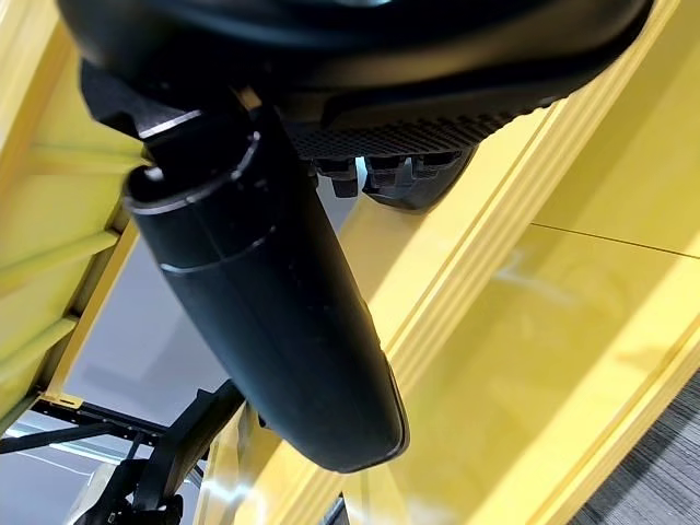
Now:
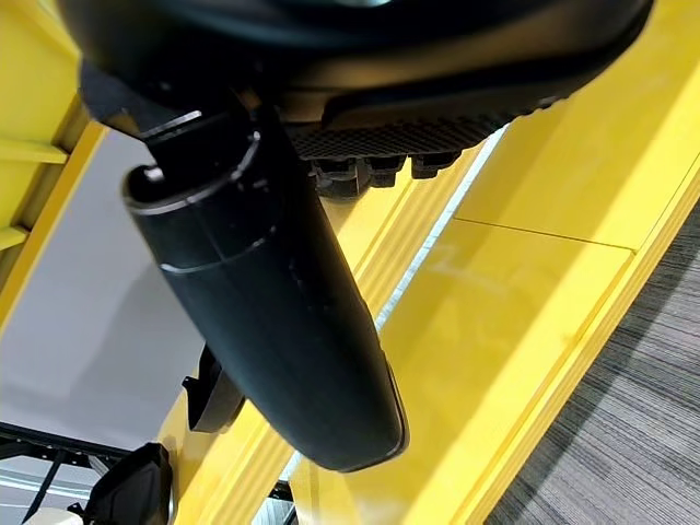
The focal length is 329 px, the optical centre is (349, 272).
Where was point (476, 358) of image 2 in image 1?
[545, 374]
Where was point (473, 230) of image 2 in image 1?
[542, 235]
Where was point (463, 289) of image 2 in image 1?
[530, 299]
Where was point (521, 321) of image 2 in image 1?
[599, 338]
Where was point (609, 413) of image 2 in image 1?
[694, 443]
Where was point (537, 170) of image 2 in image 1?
[620, 172]
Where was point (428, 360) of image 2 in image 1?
[489, 372]
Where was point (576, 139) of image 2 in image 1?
[668, 139]
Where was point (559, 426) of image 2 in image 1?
[634, 451]
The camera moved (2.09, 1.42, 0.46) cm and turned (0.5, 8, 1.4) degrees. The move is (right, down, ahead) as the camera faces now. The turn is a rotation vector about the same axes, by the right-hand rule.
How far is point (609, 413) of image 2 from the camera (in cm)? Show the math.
Match in image 1: (694, 443)
Lens distortion: too large to triangulate
Depth by eye: about 53.8 cm
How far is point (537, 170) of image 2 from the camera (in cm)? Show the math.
Match in image 1: (620, 172)
Lens distortion: small
Corrected for the turn = (620, 172) rotated by (-0.5, -8, -1.4) degrees = (548, 179)
Shift in x = 548 - 537 = 11 px
Pixels from centre = 548 - 349 = 199 px
Depth = (focal length * move right - pixels from centre * move ahead) / shift = (329 * 2.09 - 199 * 0.46) / 11 = (687.61 - 91.54) / 11 = 596.07 / 11 = 54.2 cm
